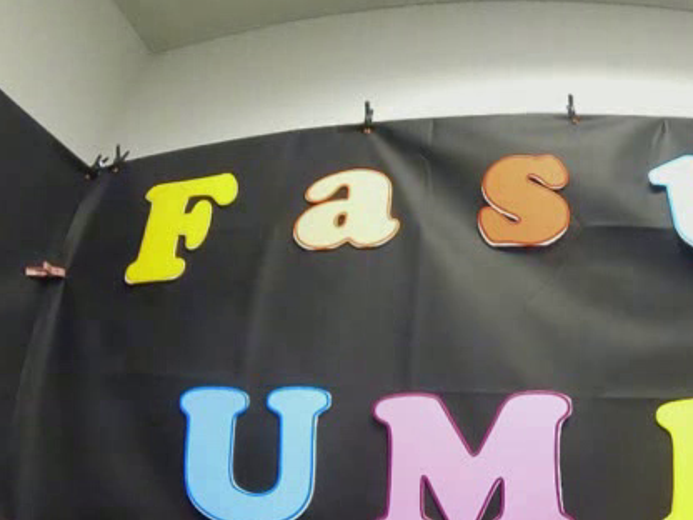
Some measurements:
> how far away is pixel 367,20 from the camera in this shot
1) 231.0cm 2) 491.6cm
1
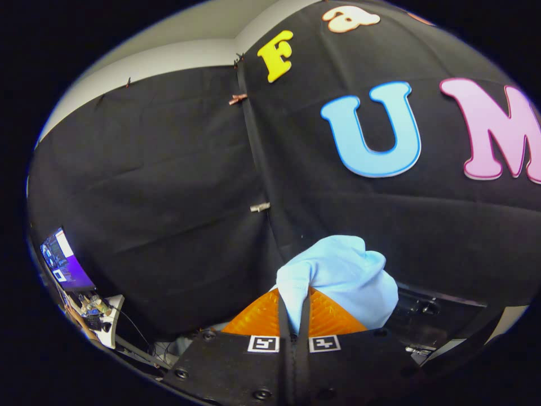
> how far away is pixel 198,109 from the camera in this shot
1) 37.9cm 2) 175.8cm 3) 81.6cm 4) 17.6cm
3
